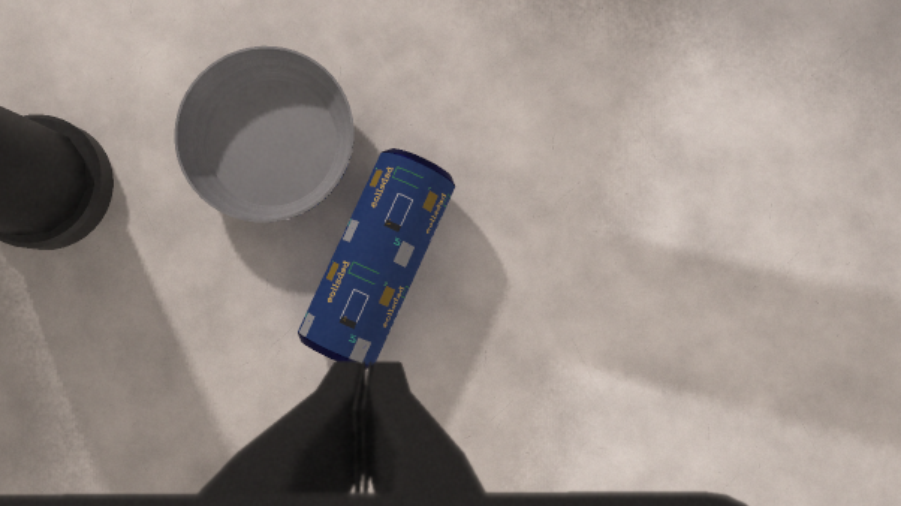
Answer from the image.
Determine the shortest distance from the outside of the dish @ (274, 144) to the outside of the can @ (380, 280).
about 1.6 centimetres
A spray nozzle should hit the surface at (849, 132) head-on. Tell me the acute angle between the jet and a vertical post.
about 0 deg
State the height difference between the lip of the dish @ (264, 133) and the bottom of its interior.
about 2.4 centimetres
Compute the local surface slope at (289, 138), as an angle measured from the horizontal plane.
about 0 deg
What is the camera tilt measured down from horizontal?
about 84 deg
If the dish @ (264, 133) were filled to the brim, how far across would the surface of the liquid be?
about 11.2 centimetres
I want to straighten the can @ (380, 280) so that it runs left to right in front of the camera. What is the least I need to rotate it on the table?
about 66 deg
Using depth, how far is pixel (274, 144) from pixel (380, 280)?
about 12.8 centimetres
